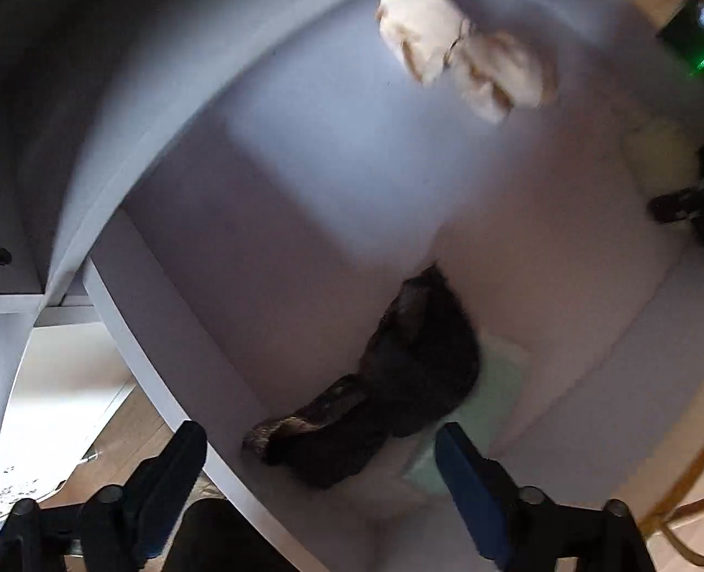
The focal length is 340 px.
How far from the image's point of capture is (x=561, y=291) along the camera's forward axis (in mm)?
188

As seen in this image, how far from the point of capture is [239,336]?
0.219 metres

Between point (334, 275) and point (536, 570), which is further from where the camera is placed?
point (334, 275)

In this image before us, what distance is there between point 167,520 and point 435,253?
0.191 meters

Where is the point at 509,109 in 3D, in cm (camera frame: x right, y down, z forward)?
(11.4, -12.8, 19.9)

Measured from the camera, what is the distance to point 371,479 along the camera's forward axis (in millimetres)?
202

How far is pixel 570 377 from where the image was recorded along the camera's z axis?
182 millimetres

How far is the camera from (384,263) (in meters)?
0.208

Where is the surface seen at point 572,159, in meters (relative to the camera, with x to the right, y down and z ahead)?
(0.156, -0.094, 0.191)

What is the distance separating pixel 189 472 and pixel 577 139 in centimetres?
29.4

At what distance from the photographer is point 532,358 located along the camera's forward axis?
0.618 ft

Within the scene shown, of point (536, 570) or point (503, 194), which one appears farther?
point (503, 194)

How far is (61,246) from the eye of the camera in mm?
125

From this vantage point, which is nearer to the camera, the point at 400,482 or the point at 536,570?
the point at 536,570

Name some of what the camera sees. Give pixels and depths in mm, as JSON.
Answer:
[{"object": "dark crumpled garment", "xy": [393, 383], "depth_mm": 183}, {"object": "folded mint cloth", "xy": [497, 388], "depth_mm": 190}, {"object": "side wall", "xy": [223, 383], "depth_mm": 193}]

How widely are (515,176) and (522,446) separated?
175 mm

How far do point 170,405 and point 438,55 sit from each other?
27.7cm

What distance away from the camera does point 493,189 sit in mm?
200
